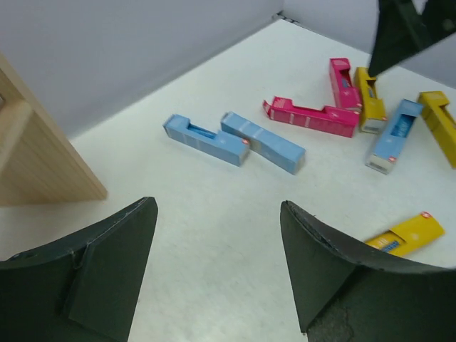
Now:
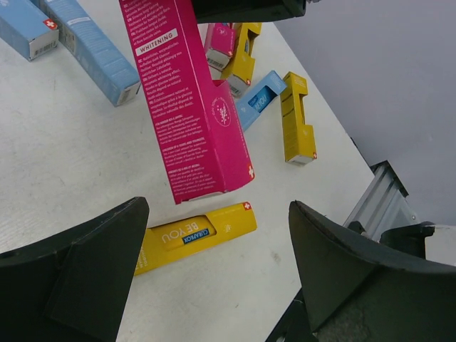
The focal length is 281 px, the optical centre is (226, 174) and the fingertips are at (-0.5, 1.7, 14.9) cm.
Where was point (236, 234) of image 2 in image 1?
[425, 240]
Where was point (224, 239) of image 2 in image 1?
[414, 247]
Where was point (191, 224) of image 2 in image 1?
[381, 240]
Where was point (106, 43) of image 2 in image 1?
[277, 138]
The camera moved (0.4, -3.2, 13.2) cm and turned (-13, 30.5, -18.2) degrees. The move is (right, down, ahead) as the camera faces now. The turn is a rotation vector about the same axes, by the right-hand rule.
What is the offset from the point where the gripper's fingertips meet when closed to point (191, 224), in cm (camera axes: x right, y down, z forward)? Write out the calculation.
Same point in image 1: (381, 240)
Lens distortion: small
With the camera's turn undone = (381, 240) rotated by (13, -30.5, 18.2) degrees = (203, 188)
Shift in y = 188 − 224 = -36 px
Pixels from centre = 188 − 174 = 14 px
Depth = (focal length × move down − pixels from centre × move ahead) / shift = (281 × (-3.2) − 14 × 13.2) / (-36) = (-899.2 − 184.8) / (-36) = -1084 / (-36) = 30.1 cm
Right of the camera = (x − centre x) × depth / focal length = (191 − 226) × 30.1 / 281 = -3.7 cm
Down from the camera = (y − centre y) × depth / focal length = (224 − 174) × 30.1 / 281 = 5.4 cm
Offset = (right, down, depth) − fingertips = (-3.7, 5.4, 30.1) − (-0.5, 1.7, 14.9) = (-3.2, 3.7, 15.2) cm
Between the fingers? no
